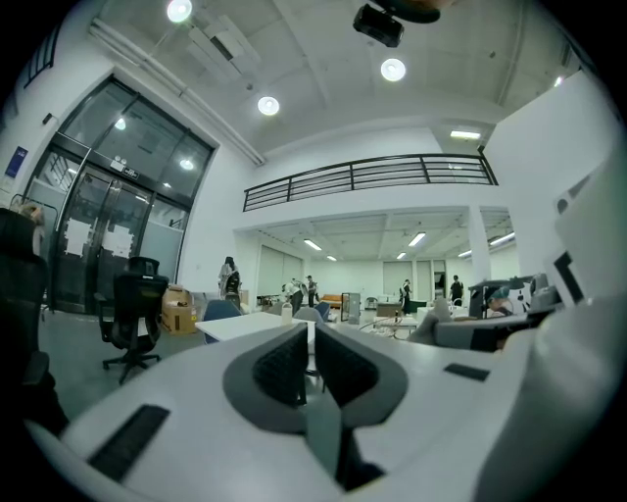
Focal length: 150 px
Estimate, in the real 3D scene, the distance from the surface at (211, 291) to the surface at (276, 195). 9.1 ft
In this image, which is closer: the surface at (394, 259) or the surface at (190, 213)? The surface at (190, 213)
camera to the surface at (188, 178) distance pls 8.8 ft
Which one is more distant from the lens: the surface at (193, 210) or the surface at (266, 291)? The surface at (266, 291)
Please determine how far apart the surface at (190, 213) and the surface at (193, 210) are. 0.4 ft
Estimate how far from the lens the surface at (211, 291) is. 9.5 ft
